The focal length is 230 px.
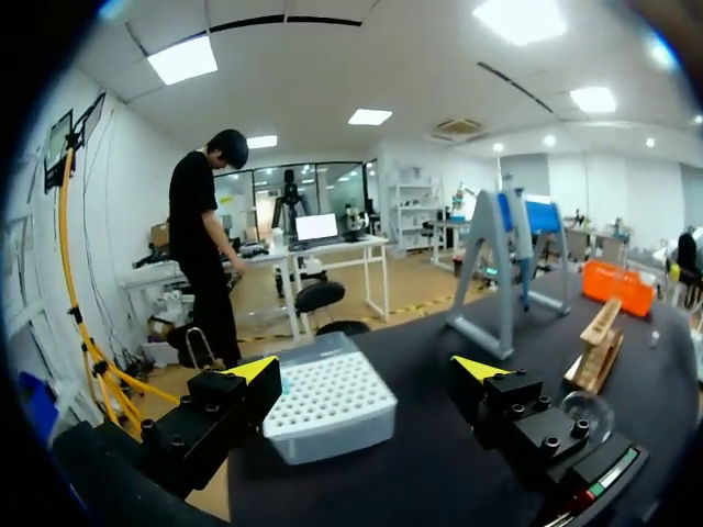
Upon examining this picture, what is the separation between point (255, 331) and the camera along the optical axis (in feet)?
6.702

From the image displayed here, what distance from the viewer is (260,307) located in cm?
256.5

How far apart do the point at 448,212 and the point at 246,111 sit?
4585 mm

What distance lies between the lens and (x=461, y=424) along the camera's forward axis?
0.721ft

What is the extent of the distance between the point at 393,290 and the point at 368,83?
8.711ft

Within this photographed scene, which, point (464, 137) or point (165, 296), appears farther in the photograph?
point (464, 137)

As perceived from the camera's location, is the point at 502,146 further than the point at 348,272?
Yes

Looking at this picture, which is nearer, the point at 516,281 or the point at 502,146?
the point at 516,281

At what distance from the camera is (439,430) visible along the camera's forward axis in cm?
21.7

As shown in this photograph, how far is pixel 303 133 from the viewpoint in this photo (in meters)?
3.800

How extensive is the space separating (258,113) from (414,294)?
336.9 cm

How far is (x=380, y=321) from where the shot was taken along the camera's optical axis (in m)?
2.104

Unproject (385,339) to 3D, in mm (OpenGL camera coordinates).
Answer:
(43, -124, -431)

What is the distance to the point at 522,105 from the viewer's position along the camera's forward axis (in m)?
2.095

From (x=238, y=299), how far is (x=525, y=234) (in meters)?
3.253

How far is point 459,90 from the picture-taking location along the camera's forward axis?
213.3 cm

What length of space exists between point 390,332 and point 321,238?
1602 mm

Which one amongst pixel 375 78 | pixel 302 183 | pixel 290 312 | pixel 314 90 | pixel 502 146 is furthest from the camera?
pixel 302 183

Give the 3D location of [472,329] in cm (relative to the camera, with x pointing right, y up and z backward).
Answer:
(21.1, -10.6, -40.3)

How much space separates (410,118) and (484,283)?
295.8 centimetres

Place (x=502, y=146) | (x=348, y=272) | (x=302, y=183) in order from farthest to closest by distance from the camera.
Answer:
(x=302, y=183) → (x=502, y=146) → (x=348, y=272)

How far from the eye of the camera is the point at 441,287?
2835 millimetres

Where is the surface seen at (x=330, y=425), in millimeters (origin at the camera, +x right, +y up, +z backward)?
(-29, -135, -177)
